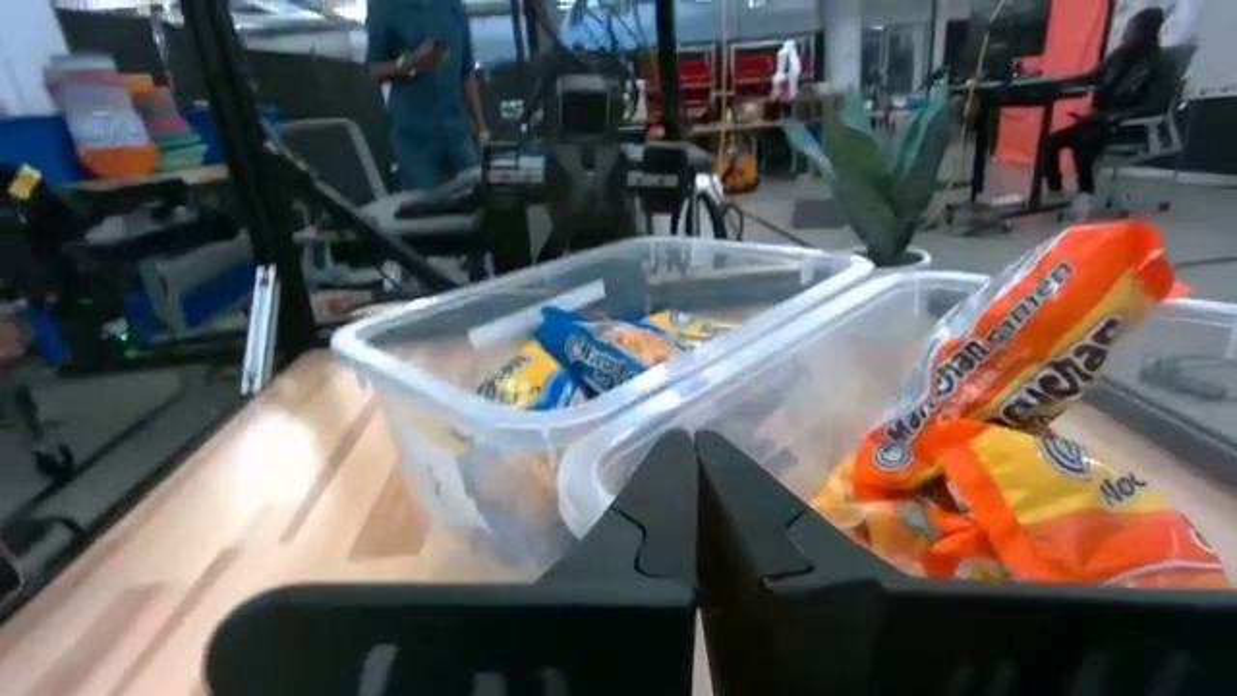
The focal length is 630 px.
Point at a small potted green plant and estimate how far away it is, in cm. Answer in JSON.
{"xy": [878, 167], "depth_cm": 56.6}
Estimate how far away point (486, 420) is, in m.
0.211
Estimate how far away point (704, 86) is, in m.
5.105
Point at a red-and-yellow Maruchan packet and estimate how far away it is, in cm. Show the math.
Position in the image: (1019, 345)
Edge pixels: (857, 491), (1155, 230)
Span in the image = sqrt((1155 - 857)**2 + (491 - 230)**2) = 396 px
True span ~ 12.9 cm
Depth = focal length * true span / span in the image = 630 * 12.9 / 396 = 20.5 cm
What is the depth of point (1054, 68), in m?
4.673
